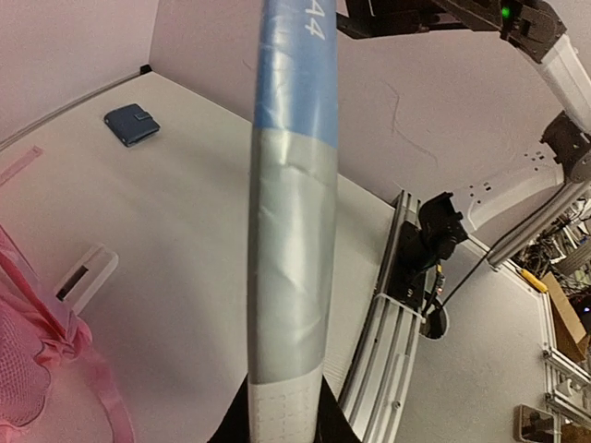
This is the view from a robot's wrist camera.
<question>What's the depth to the surface at (219, 279)?
A. 96.4 centimetres
B. 64.2 centimetres
C. 42.8 centimetres
D. 28.5 centimetres</question>
<answer>C</answer>
<question>Determine whether the surface at (312, 200) is positioned at a distance of less than 9 centimetres from the camera.
A. No
B. Yes</question>
<answer>B</answer>
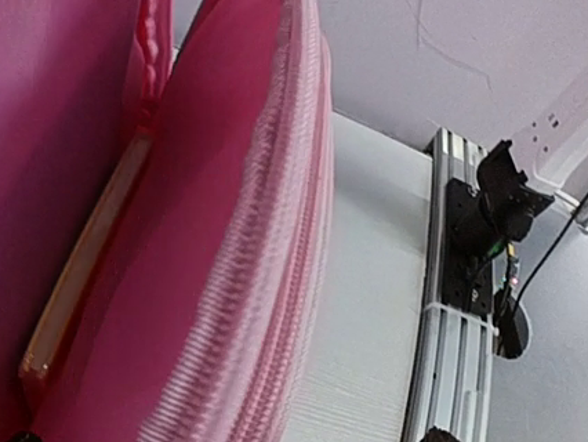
<question>What's the depth to the surface at (198, 437)?
A. 6.6 centimetres
B. 3.6 centimetres</question>
<answer>A</answer>
<question>Determine whether the surface at (523, 115) is positioned at a distance of less than 140 centimetres from the camera.
A. No
B. Yes</question>
<answer>B</answer>
